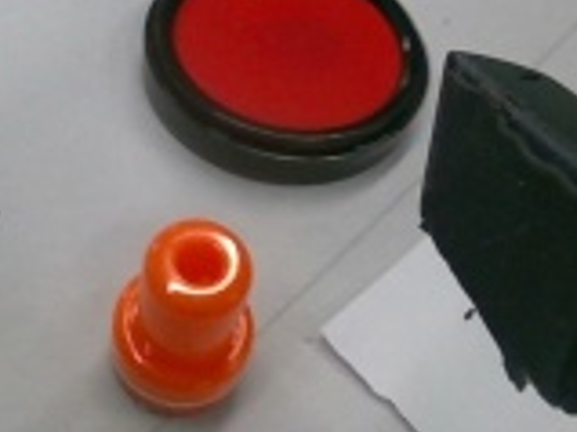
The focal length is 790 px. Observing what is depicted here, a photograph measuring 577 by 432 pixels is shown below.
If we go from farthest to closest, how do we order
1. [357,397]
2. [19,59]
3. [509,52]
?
[509,52]
[19,59]
[357,397]

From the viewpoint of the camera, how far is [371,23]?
0.200 m

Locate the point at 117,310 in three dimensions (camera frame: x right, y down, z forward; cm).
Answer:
(-3.1, 1.7, 14.0)

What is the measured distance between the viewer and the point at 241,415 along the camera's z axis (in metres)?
0.150

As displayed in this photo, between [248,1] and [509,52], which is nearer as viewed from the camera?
[248,1]

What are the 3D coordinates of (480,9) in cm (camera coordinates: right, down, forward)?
(5.2, -5.8, 23.0)

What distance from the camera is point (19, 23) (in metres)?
0.192

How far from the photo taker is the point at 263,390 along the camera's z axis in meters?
0.154

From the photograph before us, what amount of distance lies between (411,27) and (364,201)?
48mm

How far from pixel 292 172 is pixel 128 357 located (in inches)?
2.37

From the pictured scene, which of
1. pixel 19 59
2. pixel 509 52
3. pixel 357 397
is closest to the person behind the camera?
pixel 357 397

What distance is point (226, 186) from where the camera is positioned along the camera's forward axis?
0.178m

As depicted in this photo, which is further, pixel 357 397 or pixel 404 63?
pixel 404 63

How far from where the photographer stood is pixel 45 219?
0.535 ft

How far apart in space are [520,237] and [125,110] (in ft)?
0.372

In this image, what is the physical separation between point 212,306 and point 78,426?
4.0cm

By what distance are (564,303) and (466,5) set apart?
0.159 m

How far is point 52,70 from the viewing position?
18.6cm

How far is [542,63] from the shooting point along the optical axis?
0.222 m

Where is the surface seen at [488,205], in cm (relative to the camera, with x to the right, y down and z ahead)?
(2.4, -0.1, 10.1)

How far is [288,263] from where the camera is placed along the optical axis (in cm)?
17.1

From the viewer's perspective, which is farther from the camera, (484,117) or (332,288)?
(332,288)

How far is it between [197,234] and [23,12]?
10.2cm
